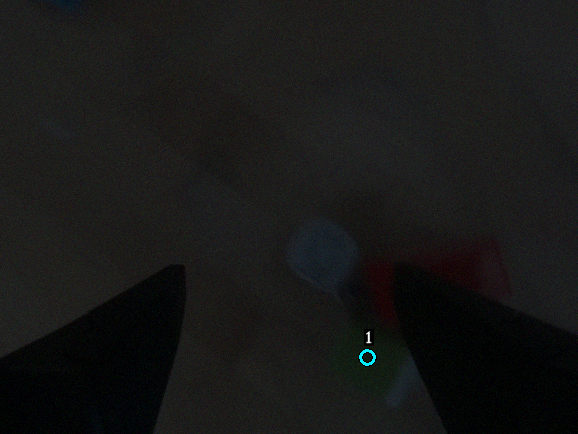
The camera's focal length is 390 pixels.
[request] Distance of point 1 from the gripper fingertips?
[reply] 0.099 m
